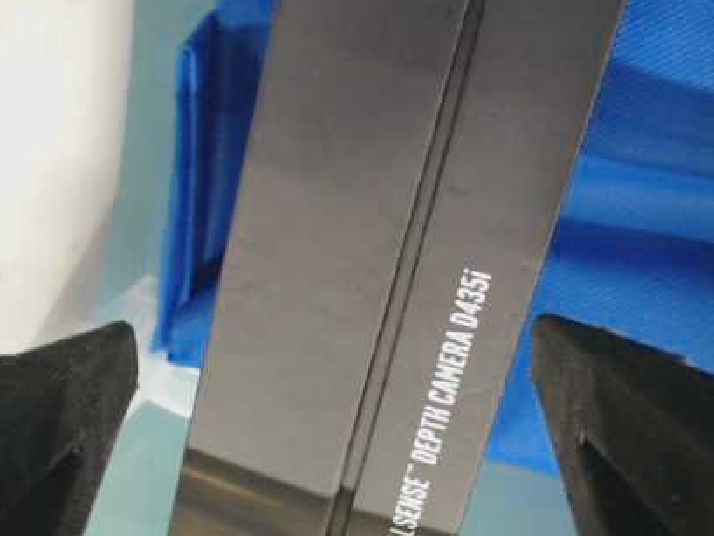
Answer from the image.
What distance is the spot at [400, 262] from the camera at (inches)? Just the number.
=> 7.3
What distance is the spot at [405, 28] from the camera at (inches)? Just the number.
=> 6.8
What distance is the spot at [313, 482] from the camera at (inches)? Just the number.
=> 8.0
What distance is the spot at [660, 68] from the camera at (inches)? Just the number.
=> 9.6
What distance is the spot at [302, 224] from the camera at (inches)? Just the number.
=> 7.4
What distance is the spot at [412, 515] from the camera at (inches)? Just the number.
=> 7.9
